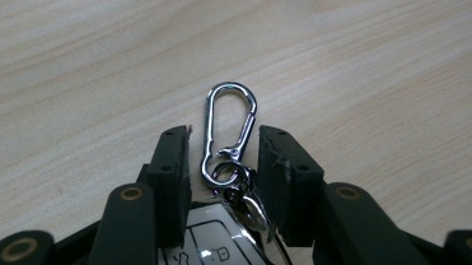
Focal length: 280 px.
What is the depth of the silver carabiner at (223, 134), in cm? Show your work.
Actual size ≈ 1.8 cm
Endpoints: (205, 133), (248, 137)
Apparent size = sqrt((248 - 205)^2 + (137 - 133)^2) = 43 px
Distance = focal length * actual size / apparent size = 280 * 1.8 / 43 = 11.7 cm
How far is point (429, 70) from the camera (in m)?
0.129
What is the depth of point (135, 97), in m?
0.122
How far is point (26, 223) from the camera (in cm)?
10.6
